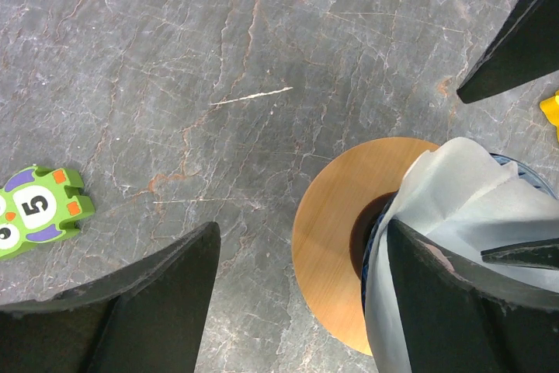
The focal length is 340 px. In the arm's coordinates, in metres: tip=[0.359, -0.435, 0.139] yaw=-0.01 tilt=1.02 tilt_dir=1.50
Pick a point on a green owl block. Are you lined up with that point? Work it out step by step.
Green owl block: at (28, 213)
Where the gripper would land if it went straight down: (297, 229)
Offset right in the image: about -0.183 m
Offset up in the image: about 0.012 m
Image right, in the arm's axes = (cos(yaw), sin(yaw)) = (cos(-0.01), sin(-0.01)) = (1.000, -0.010)
Image up, in the arm's axes = (-sin(yaw), cos(yaw)) = (0.010, 1.000)
Move = offset right * image right + offset up * image up = -0.183 * (1.000, -0.010) + 0.012 * (0.010, 1.000) = (-0.183, 0.014) m
Goal = tip + move = (0.359, -0.435) + (-0.183, 0.014) = (0.176, -0.421) m
Length of the move = sqrt((-0.183)^2 + 0.014^2) = 0.184 m
Lined up (within 0.02 m)? 0.184 >= 0.02, so no
